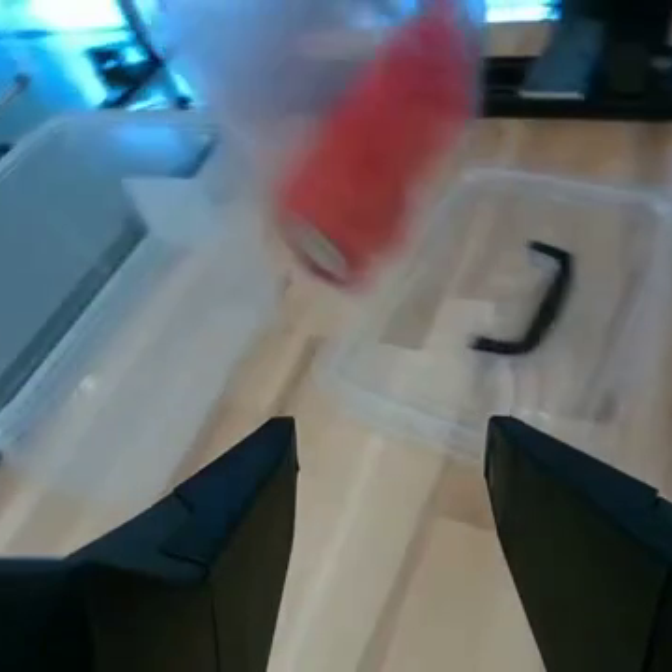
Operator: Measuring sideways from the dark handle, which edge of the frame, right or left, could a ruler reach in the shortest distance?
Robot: right
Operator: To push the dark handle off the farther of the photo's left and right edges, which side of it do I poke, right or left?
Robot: right
